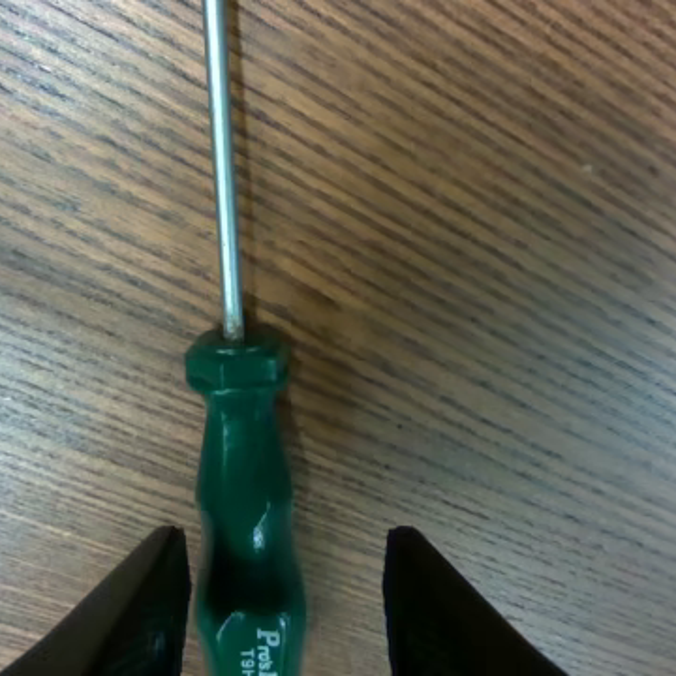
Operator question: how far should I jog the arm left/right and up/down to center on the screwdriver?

left 0.6 centimeters, down 1.0 centimeters

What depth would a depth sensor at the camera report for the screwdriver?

9.8 centimeters

